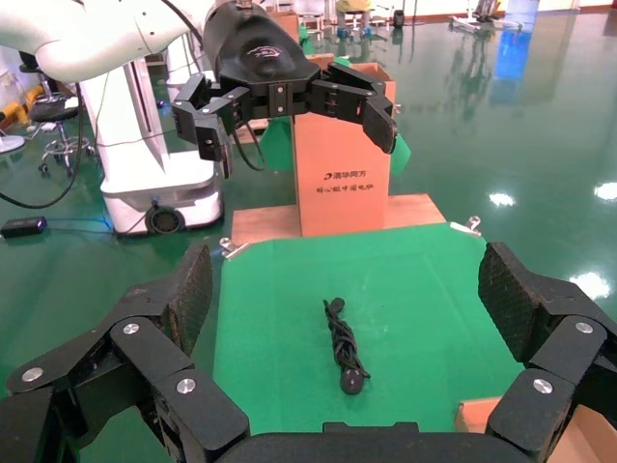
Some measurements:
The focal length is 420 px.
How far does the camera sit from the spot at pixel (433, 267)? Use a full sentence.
The camera is separated from the spot at pixel (433, 267) by 88.5 cm.
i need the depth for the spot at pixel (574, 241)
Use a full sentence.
The z-distance from the camera to the spot at pixel (574, 241) is 98.5 cm.
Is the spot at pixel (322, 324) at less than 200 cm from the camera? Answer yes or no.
yes
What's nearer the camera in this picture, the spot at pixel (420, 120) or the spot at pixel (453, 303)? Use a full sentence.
Between the spot at pixel (420, 120) and the spot at pixel (453, 303), the one closer to the camera is the spot at pixel (453, 303).
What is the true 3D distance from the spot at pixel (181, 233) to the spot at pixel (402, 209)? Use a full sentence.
The distance separating the spot at pixel (181, 233) and the spot at pixel (402, 209) is roughly 61.8 cm.
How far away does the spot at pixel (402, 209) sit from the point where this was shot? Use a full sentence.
Along the camera's viewing axis, the spot at pixel (402, 209) is 111.0 cm out.
